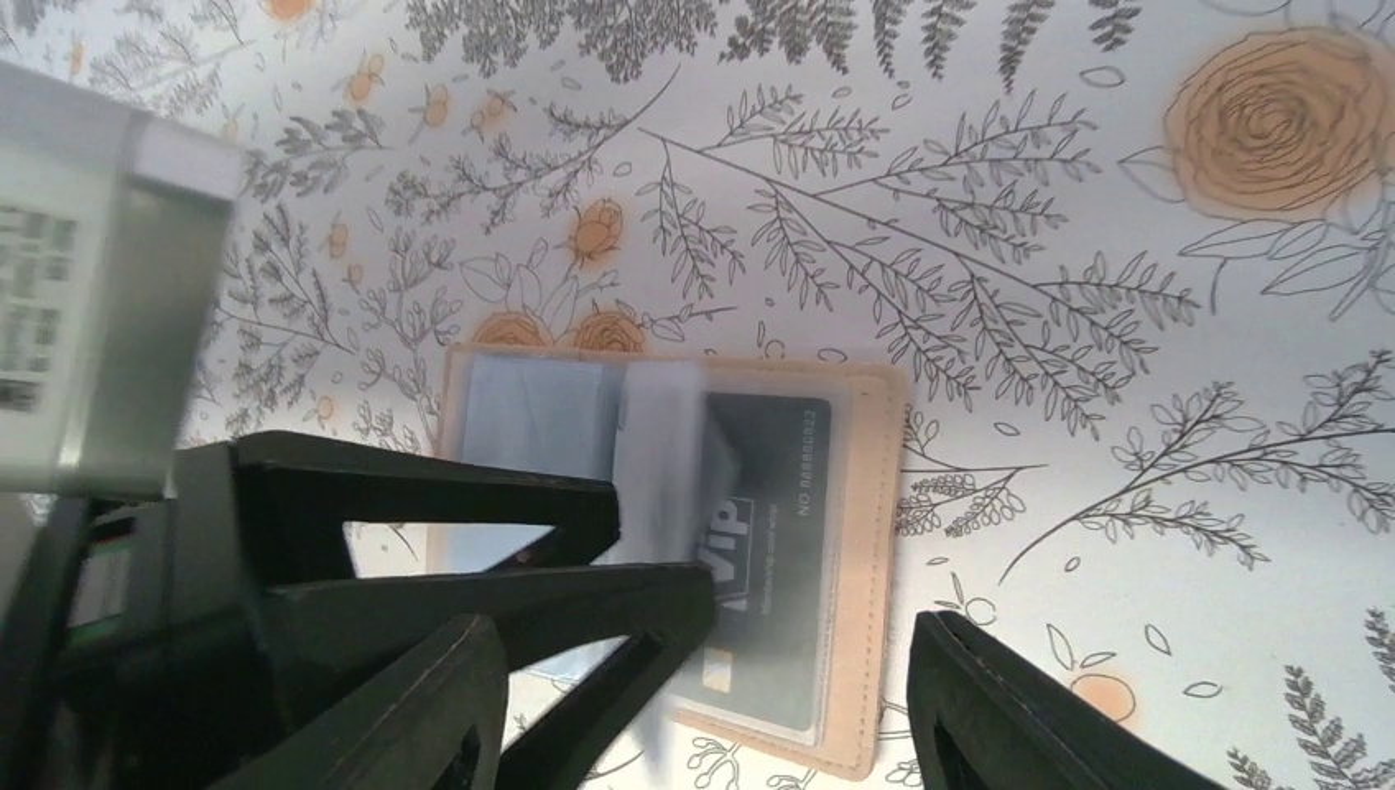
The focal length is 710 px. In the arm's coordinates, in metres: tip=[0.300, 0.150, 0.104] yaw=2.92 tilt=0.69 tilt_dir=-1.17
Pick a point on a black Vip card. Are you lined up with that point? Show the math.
Black Vip card: at (752, 675)
Spot straight below the gripper: (882, 565)
Gap right in the picture ≈ -0.038 m
Gap up in the picture ≈ -0.032 m
Picture right, in the arm's axes = (cos(yaw), sin(yaw)) = (cos(2.92), sin(2.92)) = (-0.976, 0.220)
Picture up, in the arm's axes = (-sin(yaw), cos(yaw)) = (-0.220, -0.976)
Move = gap right × picture right + gap up × picture up = -0.038 × (-0.976, 0.220) + (-0.032) × (-0.220, -0.976) = (0.044, 0.023) m
Goal = tip + move = (0.300, 0.150) + (0.044, 0.023) = (0.344, 0.173) m
Distance to move = √(0.044² + 0.023²) = 0.050 m
Lined up (within 0.02 m)? 0.050 ≥ 0.02, so no
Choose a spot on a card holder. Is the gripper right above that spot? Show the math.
Card holder: at (811, 415)
Spot straight below the gripper: (882, 565)
Gap right in the picture ≈ -0.017 m
Gap up in the picture ≈ 0.039 m
Picture right, in the arm's axes = (cos(yaw), sin(yaw)) = (cos(2.92), sin(2.92)) = (-0.976, 0.220)
Picture up, in the arm's axes = (-sin(yaw), cos(yaw)) = (-0.220, -0.976)
Move = gap right × picture right + gap up × picture up = -0.017 × (-0.976, 0.220) + 0.039 × (-0.220, -0.976) = (0.008, -0.042) m
Goal = tip + move = (0.300, 0.150) + (0.008, -0.042) = (0.308, 0.108) m
Distance to move = √(0.008² + (-0.042)²) = 0.043 m
Lined up (within 0.02 m)? 0.043 ≥ 0.02, so no
